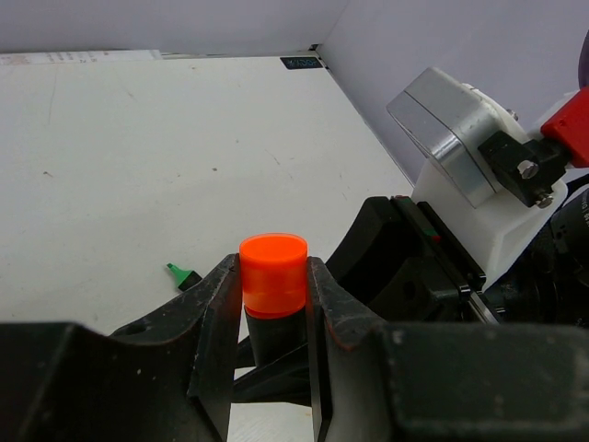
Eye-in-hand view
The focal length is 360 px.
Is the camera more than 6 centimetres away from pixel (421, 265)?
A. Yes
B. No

A.

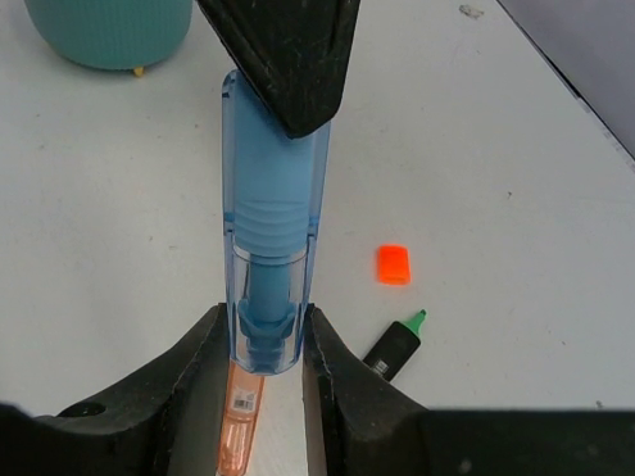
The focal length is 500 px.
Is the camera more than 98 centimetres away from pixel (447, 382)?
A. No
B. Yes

A.

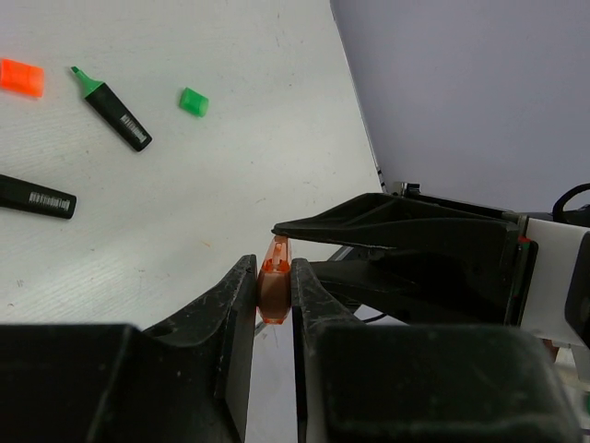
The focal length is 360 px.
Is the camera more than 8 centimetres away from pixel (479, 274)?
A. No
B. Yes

B.

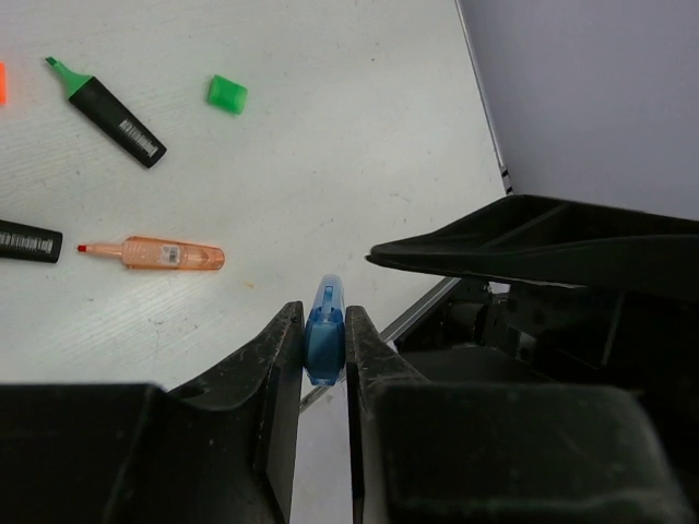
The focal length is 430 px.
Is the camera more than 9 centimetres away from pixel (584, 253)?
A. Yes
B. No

A.

